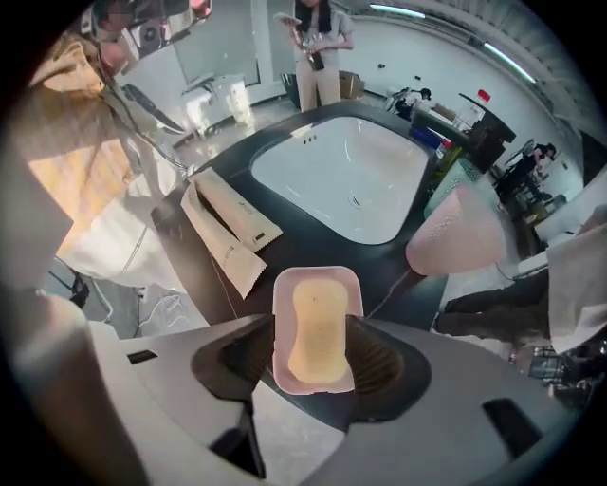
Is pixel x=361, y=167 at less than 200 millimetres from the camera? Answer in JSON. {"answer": false}
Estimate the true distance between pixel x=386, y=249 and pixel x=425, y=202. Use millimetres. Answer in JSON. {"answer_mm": 140}
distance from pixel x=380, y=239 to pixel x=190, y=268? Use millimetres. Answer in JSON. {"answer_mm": 259}
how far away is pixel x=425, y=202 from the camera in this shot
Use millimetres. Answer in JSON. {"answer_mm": 209}
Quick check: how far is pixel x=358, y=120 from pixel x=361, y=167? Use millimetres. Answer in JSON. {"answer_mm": 188}
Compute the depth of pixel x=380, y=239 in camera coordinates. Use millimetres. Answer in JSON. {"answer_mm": 181}
